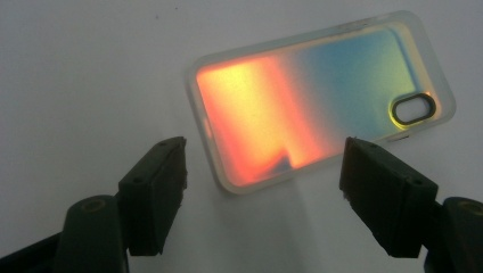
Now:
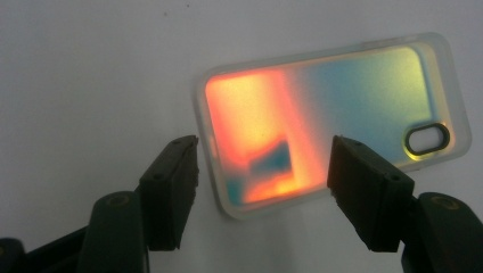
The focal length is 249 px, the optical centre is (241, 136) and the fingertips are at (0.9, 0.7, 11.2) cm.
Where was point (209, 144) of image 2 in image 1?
[204, 127]
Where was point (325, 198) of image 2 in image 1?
[324, 171]
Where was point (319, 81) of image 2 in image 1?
[303, 63]
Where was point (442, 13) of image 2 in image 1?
out of view
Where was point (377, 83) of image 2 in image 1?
[359, 62]
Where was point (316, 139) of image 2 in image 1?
[306, 116]
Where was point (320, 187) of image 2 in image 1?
[318, 160]
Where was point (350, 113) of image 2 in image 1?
[335, 90]
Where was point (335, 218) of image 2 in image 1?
[337, 190]
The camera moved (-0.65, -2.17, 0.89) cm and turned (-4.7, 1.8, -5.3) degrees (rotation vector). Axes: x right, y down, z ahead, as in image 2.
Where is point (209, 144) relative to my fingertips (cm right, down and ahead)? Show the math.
Match in image 1: (204, 127)
Lens distortion: small
With the camera's turn undone = (204, 127) rotated by (4.7, -1.8, 5.3) degrees = (198, 103)
Disparity in y = 103 - 144 = -41 px
Pixels from centre = 103 - 136 = -33 px
Depth = (focal length * move down - pixels from centre * move ahead) / disparity = (249 * (-2.17) - (-33) * 0.89) / (-41) = (-540.33 - (-29.37)) / (-41) = -510.96 / (-41) = 12.5 cm
Right of the camera = (x - centre x) * depth / focal length = (209 - 241) * 12.5 / 249 = -1.6 cm
Down from the camera = (y - centre y) * depth / focal length = (144 - 136) * 12.5 / 249 = 0.4 cm
Offset = (right, down, depth) - fingertips = (-1.6, 0.4, 12.5) - (0.9, 0.7, 11.2) = (-2.5, -0.3, 1.3) cm
Would closing now pinch that exact spot? maybe
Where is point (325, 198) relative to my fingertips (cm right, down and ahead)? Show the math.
Match in image 1: (324, 171)
Lens distortion: small
With the camera's turn undone = (324, 171) rotated by (4.7, -1.8, 5.3) degrees = (312, 157)
Disparity in y = 157 - 198 = -41 px
Pixels from centre = 157 - 136 = 21 px
Depth = (focal length * move down - pixels from centre * move ahead) / disparity = (249 * (-2.17) - 21 * 0.89) / (-41) = (-540.33 - 18.69) / (-41) = -559.02 / (-41) = 13.6 cm
Right of the camera = (x - centre x) * depth / focal length = (325 - 241) * 13.6 / 249 = 4.6 cm
Down from the camera = (y - centre y) * depth / focal length = (198 - 136) * 13.6 / 249 = 3.4 cm
Offset = (right, down, depth) - fingertips = (4.6, 3.4, 13.6) - (0.9, 0.7, 11.2) = (3.7, 2.7, 2.4) cm
Would closing now pinch that exact spot? no
